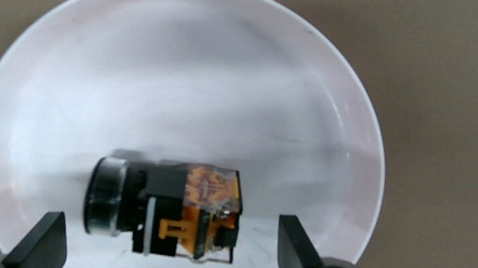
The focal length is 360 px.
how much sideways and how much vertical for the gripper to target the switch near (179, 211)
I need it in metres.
0.003 to the right / 0.011 up
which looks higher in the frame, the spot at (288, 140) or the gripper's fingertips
the spot at (288, 140)
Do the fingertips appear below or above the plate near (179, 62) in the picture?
below
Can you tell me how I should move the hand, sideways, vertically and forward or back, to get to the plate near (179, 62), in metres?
0.002 to the right / 0.072 up / 0.010 forward
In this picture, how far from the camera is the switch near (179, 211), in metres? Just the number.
0.151
